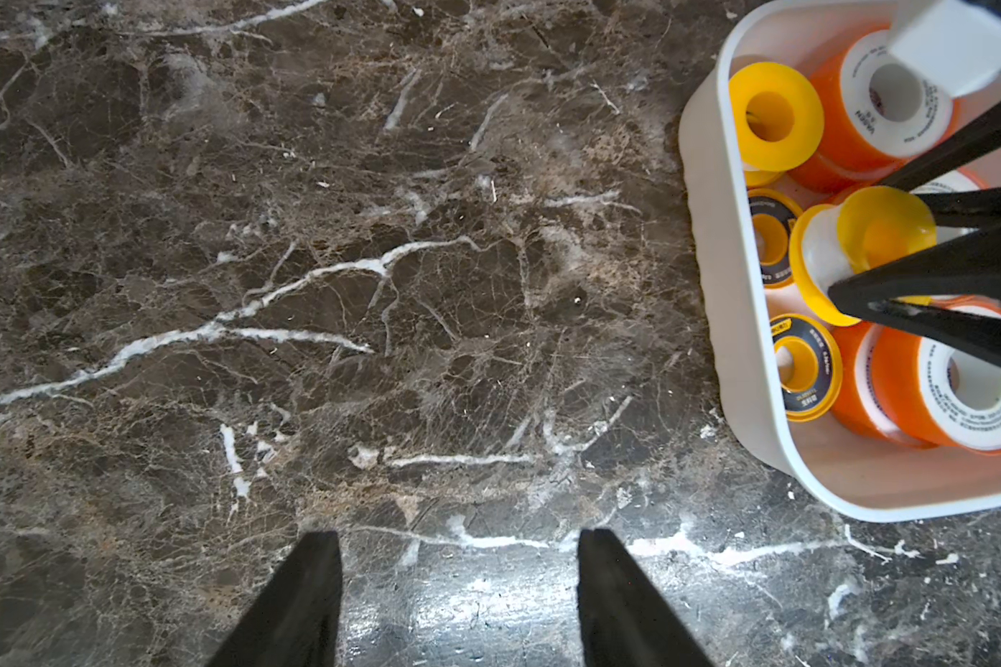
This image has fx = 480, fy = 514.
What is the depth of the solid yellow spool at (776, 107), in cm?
25.5
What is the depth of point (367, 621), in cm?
26.4
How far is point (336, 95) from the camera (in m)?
0.299
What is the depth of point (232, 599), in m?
0.261
